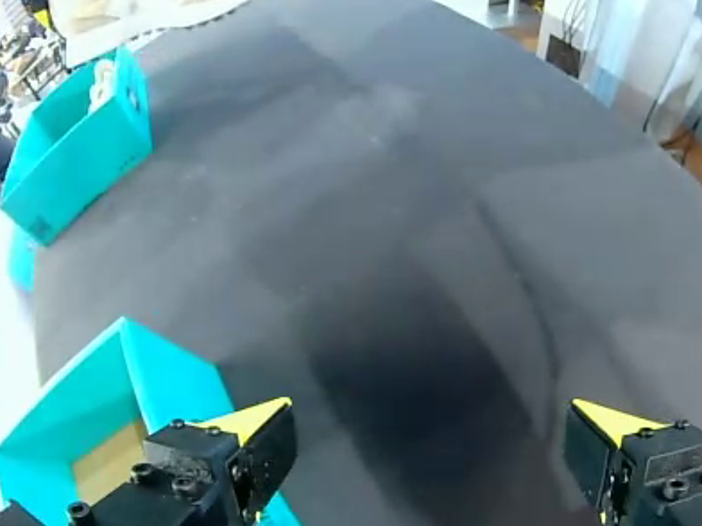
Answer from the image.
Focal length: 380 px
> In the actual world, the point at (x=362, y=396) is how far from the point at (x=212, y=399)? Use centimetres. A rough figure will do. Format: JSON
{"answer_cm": 14}
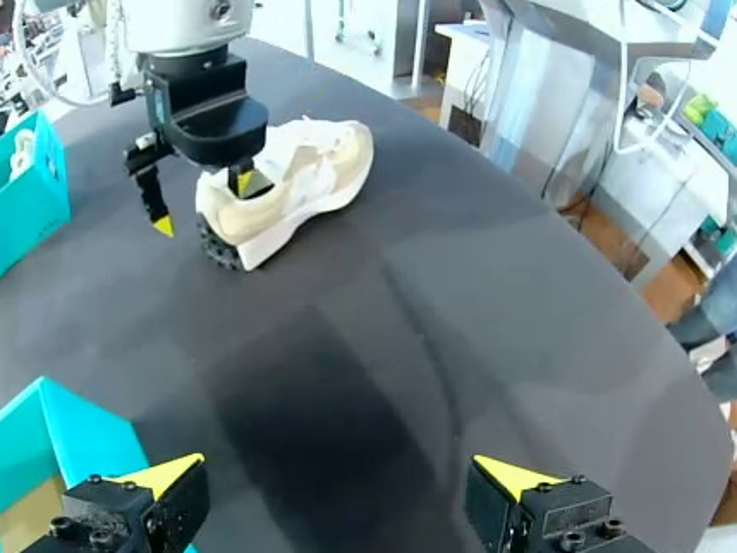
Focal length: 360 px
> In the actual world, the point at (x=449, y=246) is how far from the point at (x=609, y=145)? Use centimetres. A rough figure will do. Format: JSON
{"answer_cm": 88}
